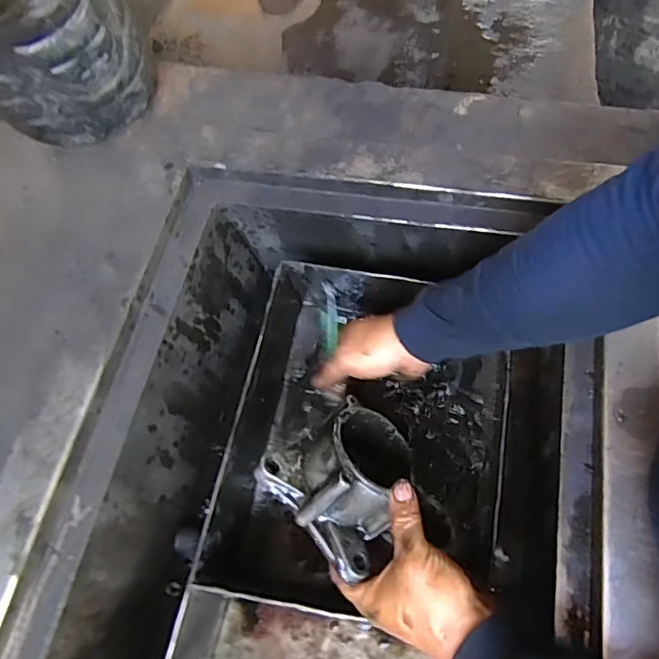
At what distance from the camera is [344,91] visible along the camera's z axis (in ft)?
1.821

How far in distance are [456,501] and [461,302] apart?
0.267 m

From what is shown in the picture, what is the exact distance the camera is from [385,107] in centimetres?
54.3

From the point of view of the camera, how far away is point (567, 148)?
494 millimetres

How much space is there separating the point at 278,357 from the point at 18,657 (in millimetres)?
338

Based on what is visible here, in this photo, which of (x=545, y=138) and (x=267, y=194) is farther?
(x=267, y=194)

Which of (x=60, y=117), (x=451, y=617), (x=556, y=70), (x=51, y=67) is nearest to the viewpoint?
(x=451, y=617)

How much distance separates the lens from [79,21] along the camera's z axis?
1.587ft

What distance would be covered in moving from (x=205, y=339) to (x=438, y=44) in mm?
539

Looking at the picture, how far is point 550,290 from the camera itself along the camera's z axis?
14.73 inches

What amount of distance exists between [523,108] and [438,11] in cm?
35.2

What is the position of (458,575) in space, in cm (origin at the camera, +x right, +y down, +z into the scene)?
(10.1, 18.6, 40.8)

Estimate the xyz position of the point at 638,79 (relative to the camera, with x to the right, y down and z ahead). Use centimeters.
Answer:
(93.0, -75.5, 139.1)

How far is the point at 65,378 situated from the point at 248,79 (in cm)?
36.2

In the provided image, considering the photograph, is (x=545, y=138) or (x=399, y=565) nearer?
(x=399, y=565)

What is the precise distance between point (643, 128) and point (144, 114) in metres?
0.539

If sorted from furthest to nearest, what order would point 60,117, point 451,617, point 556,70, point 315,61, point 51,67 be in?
point 315,61
point 556,70
point 60,117
point 51,67
point 451,617

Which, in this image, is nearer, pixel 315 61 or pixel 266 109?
pixel 266 109

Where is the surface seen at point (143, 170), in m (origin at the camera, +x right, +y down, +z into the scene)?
(-0.193, -0.172, 0.579)

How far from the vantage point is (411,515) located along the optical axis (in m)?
0.429

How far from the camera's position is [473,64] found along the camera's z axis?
71.1 centimetres

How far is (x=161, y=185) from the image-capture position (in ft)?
1.874

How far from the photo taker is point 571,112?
505 millimetres
